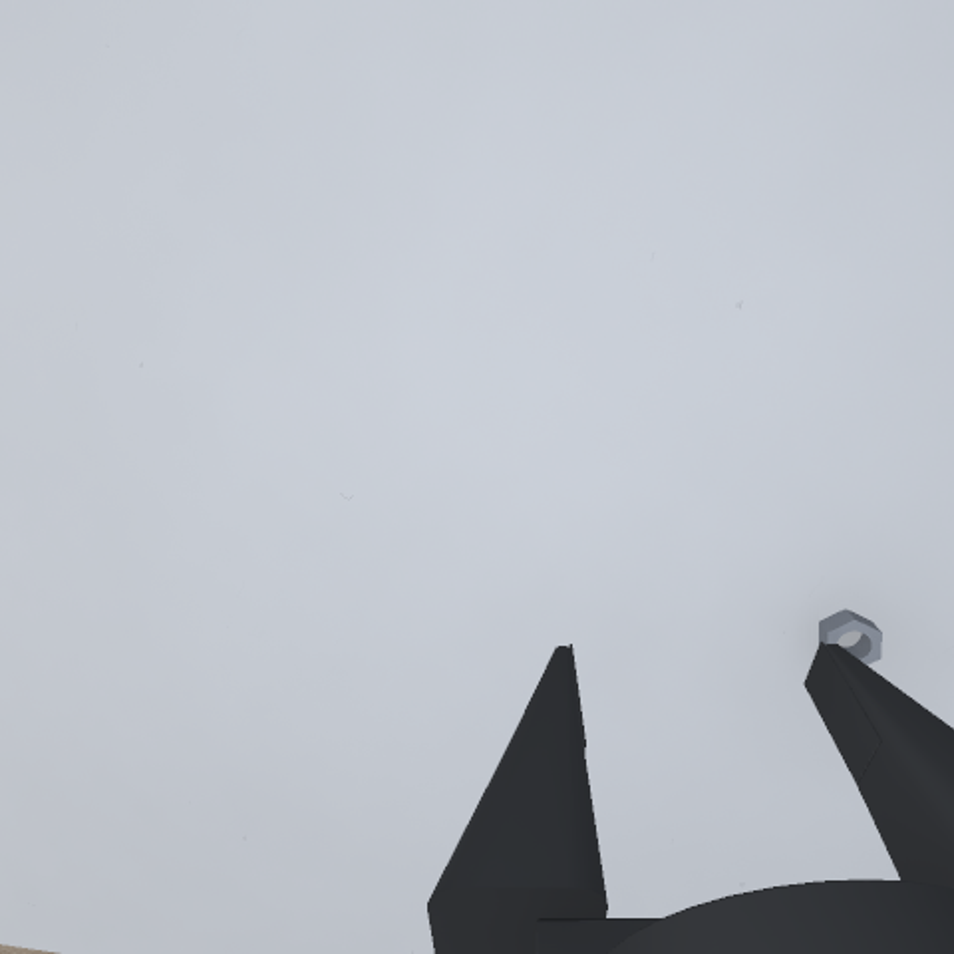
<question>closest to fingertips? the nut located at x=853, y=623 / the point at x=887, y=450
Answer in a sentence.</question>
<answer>Among the nut located at x=853, y=623 and the point at x=887, y=450, the end effector's fingertips are closer to the nut located at x=853, y=623.</answer>
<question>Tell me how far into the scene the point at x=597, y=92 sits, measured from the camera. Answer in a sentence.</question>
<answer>From the lens, the point at x=597, y=92 is about 14.3cm away.</answer>
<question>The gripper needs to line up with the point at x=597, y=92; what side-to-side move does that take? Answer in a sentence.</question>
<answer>The left/right gap between the gripper fingers and the point at x=597, y=92 measures 2.6cm to the left.</answer>
